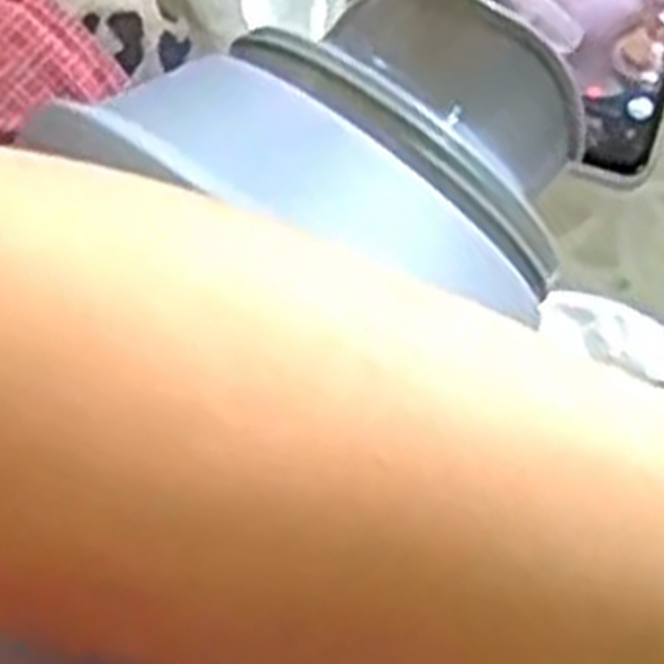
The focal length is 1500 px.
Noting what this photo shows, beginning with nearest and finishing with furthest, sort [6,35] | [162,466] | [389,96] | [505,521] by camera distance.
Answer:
[162,466] < [505,521] < [389,96] < [6,35]

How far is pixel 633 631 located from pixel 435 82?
0.169m

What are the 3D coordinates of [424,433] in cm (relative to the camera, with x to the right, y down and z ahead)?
(1.3, 1.5, 22.4)

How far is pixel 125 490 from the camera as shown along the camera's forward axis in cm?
20.9

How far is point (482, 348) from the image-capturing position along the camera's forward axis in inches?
9.33

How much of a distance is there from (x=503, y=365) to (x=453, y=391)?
0.013m

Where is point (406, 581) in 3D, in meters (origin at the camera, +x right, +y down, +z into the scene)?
(0.011, 0.037, 0.232)

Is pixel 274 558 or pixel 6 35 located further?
pixel 6 35

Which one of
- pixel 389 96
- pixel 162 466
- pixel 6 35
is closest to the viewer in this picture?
pixel 162 466

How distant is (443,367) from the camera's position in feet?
0.751

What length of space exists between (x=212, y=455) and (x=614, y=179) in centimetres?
35.4

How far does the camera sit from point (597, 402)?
0.244m

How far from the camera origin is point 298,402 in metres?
0.216

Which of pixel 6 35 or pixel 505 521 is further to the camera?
pixel 6 35

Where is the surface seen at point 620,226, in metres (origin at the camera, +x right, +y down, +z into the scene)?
(0.108, -0.040, 0.571)

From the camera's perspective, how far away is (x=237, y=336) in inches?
8.45

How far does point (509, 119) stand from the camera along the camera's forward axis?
0.377 metres

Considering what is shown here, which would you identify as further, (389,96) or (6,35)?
(6,35)

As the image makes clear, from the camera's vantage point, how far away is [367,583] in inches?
9.09

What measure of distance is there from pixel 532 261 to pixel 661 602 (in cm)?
14.2

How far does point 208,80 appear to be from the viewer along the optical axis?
1.130 feet

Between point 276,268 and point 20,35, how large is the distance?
210mm

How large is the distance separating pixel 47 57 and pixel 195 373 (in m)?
0.222
